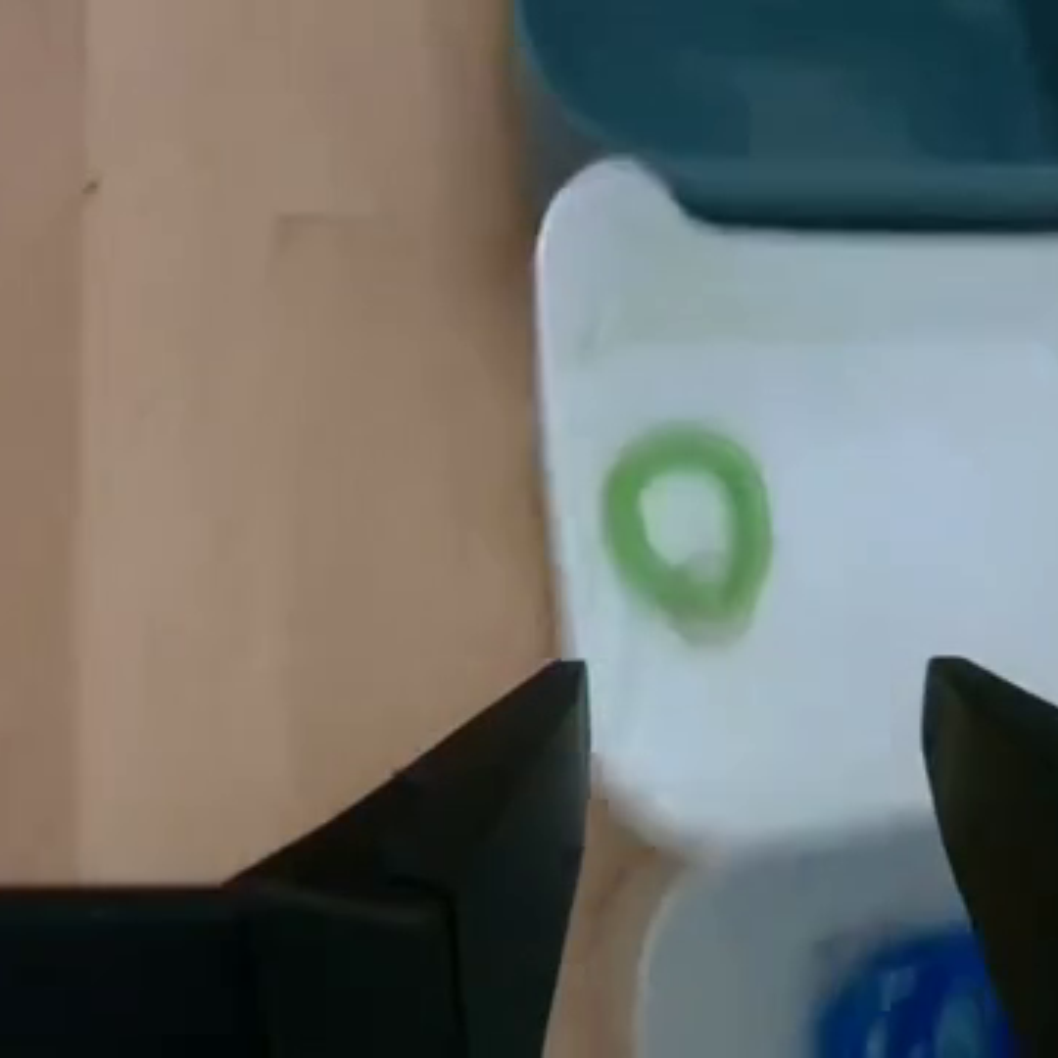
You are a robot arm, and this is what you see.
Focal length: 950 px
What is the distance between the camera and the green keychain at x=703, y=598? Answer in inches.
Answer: 10.0 in
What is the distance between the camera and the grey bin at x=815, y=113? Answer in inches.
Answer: 12.0 in
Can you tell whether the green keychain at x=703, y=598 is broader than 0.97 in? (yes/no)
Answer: Yes
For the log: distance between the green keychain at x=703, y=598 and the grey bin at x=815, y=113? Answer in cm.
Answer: 16.6 cm
